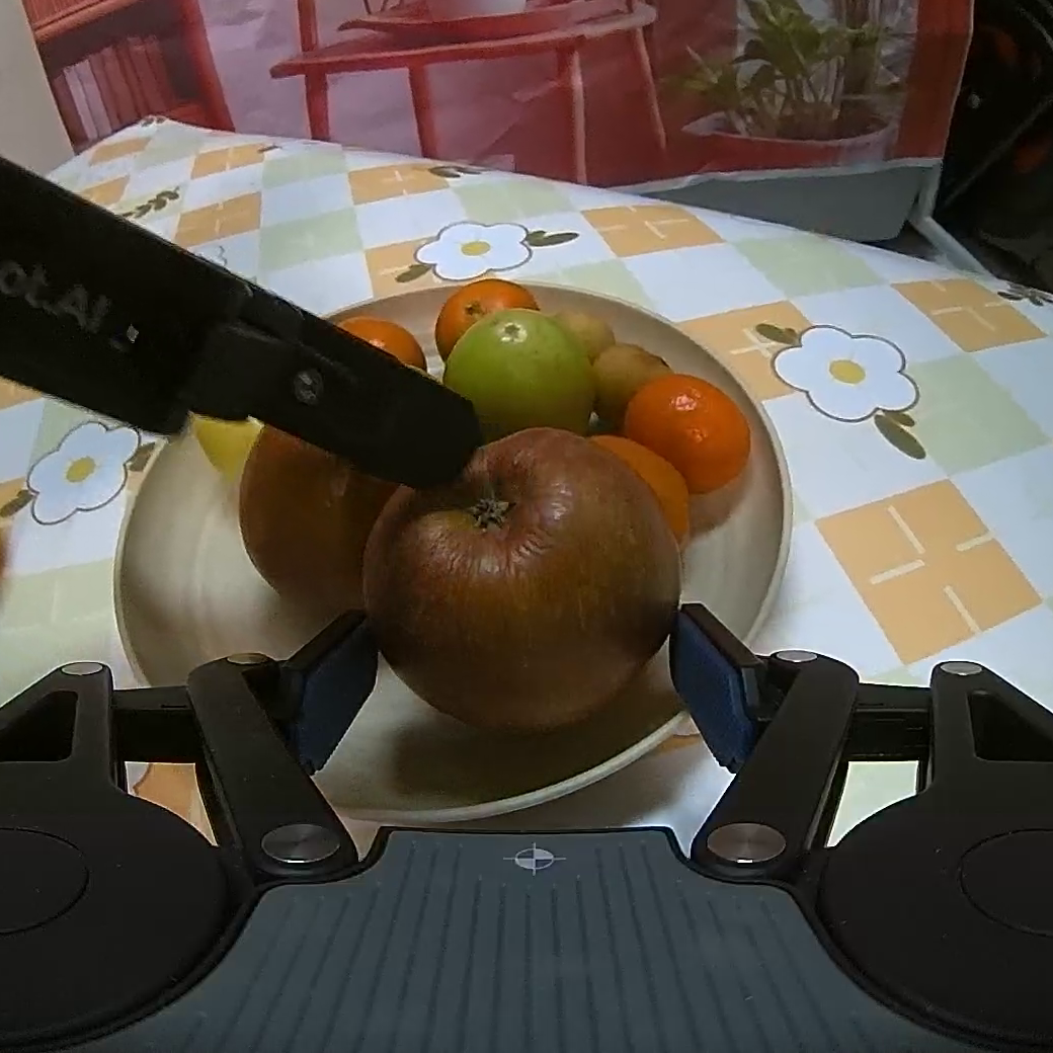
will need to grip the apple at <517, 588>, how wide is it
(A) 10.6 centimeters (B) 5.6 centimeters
B
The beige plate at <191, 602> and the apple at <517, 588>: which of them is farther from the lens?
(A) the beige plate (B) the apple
A
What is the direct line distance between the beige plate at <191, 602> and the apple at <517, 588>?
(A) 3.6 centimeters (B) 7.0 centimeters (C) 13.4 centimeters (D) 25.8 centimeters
C
